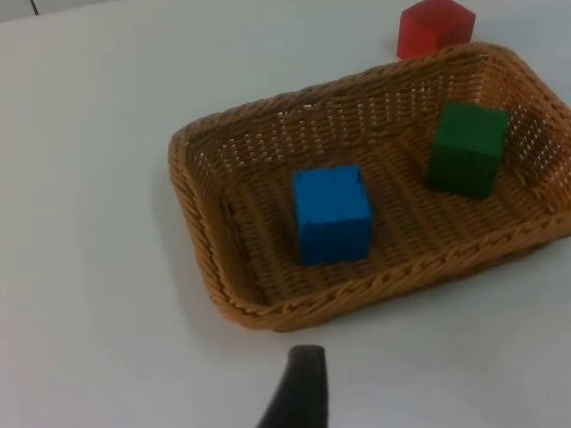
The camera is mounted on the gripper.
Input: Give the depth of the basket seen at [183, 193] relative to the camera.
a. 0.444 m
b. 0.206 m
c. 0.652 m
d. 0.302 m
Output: a
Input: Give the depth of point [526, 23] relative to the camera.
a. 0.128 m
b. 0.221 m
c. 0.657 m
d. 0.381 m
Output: c
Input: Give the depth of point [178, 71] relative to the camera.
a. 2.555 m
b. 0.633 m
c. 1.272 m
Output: b
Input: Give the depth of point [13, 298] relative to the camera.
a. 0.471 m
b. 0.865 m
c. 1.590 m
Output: a
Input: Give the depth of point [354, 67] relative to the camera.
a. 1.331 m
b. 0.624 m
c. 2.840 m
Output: b
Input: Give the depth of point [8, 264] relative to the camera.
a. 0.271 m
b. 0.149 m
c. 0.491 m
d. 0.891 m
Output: c
